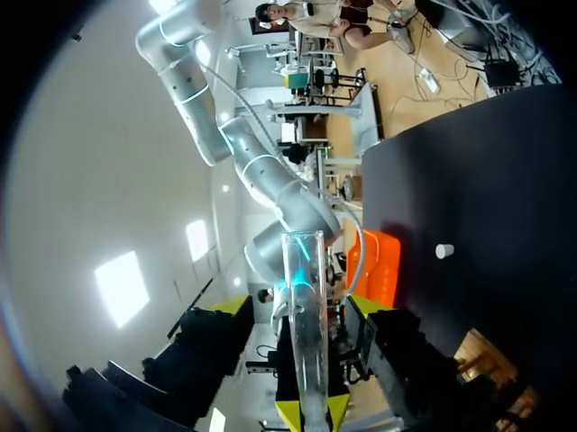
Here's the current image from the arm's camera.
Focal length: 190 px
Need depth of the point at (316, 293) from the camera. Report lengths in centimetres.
8.8 centimetres.
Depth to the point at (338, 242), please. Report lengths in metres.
3.657 metres.
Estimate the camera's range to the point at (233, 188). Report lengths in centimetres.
480.1 centimetres.
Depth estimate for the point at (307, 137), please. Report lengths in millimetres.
4627 millimetres.
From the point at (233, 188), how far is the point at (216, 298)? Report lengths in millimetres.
2814 millimetres.
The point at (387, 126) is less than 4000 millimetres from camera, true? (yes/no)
Yes.
